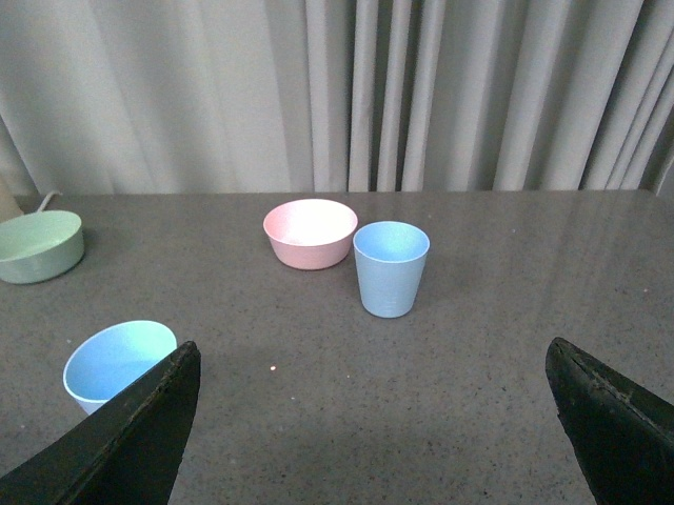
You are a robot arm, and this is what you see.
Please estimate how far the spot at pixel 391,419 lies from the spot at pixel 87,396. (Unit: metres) Roughly 0.231 metres
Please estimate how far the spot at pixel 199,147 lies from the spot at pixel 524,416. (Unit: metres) Roughly 0.601 metres
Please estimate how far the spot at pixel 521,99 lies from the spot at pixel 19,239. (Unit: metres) Roughly 0.746 metres
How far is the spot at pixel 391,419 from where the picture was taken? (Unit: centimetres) Roughly 34.6 centimetres
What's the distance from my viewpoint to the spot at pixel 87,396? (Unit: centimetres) Roughly 29.8 centimetres
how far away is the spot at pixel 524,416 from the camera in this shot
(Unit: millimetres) Roughly 346 millimetres
